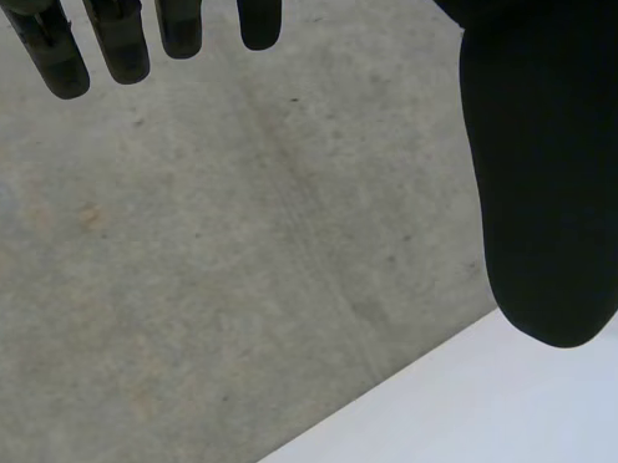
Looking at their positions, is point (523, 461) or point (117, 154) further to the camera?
point (117, 154)

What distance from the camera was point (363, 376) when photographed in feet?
2.39

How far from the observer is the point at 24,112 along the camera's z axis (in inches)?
24.05

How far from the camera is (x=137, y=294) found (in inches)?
25.39

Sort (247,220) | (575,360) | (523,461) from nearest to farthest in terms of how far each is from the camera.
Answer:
(523,461)
(575,360)
(247,220)

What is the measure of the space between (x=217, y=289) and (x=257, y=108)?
26.2 centimetres

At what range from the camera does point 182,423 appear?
66.0 centimetres

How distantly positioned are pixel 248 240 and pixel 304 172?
12.8 centimetres

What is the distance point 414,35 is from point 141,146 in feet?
1.46

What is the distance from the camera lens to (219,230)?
67.5 cm

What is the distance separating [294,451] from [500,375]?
28.6 centimetres

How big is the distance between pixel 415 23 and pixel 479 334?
48.1 centimetres

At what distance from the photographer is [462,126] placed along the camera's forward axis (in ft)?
2.56

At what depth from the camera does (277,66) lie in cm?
70.1

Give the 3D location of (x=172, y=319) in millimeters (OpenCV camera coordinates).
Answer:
(-186, 120, 657)

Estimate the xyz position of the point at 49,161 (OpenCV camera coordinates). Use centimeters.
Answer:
(-34.1, -9.3, 61.7)

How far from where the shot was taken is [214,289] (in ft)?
2.21

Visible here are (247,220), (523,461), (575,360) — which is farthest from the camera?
(247,220)

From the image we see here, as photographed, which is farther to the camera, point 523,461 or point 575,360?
point 575,360

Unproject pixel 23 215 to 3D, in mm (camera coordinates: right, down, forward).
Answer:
(-371, -20, 608)

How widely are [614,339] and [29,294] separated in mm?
715

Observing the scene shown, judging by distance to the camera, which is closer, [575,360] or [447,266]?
[575,360]

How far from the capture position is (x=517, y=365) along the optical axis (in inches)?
24.53
